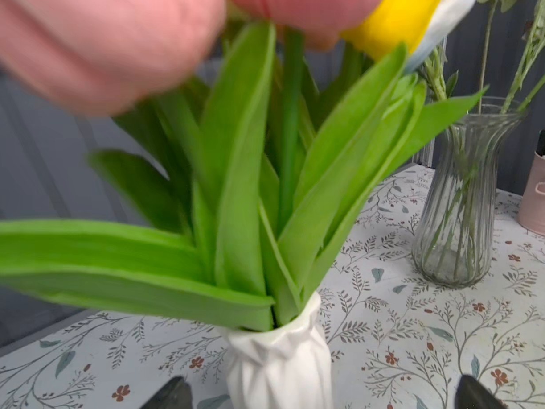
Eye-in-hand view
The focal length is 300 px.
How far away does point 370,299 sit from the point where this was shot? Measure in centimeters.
37.2
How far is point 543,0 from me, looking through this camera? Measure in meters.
0.266
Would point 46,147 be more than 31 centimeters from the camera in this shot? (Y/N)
Y.
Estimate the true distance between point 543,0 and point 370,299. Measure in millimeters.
354
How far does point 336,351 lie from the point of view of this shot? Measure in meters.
0.317
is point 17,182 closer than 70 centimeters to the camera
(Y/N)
Y.
